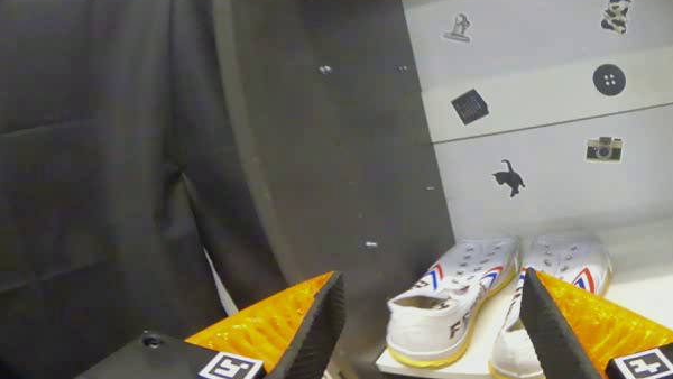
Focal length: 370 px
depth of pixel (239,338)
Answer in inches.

4.1

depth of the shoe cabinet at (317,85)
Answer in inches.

10.2

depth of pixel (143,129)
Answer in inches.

30.6

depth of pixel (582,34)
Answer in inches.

11.7

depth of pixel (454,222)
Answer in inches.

17.2

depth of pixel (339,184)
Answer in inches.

10.6

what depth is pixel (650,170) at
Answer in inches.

11.7

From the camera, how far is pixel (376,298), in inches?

11.3

